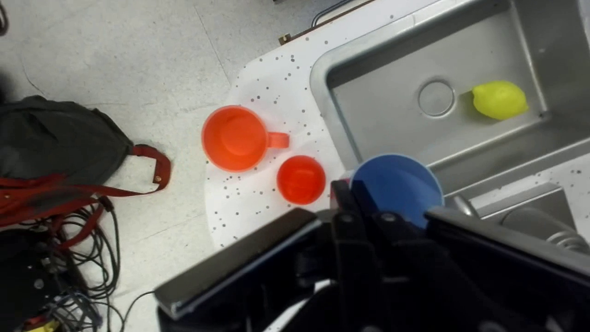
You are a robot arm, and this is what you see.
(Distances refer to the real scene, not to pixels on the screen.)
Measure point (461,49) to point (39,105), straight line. 79.4 cm
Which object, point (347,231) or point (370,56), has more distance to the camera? Point (370,56)
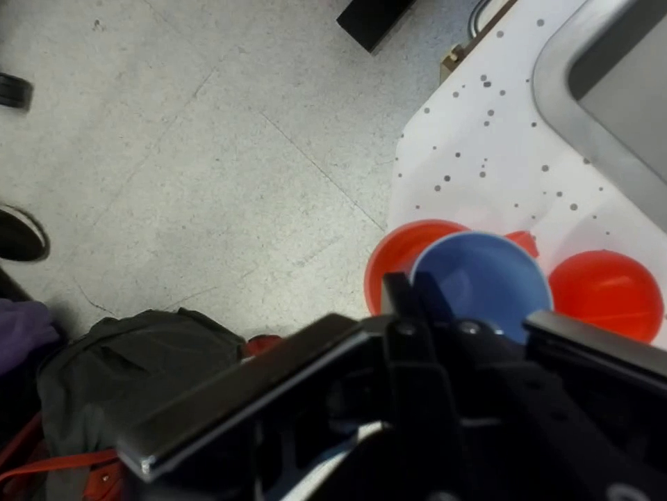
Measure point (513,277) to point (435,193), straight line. 7.9 cm
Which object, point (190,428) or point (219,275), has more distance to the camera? Point (219,275)
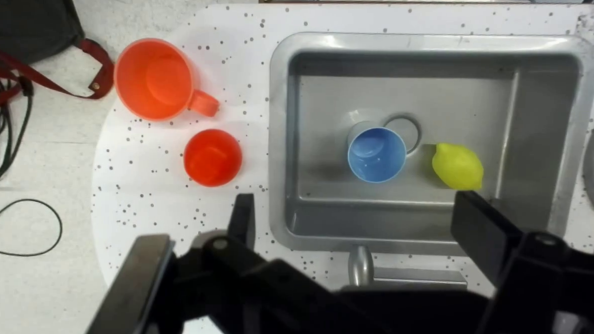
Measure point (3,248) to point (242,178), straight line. 101.0 cm
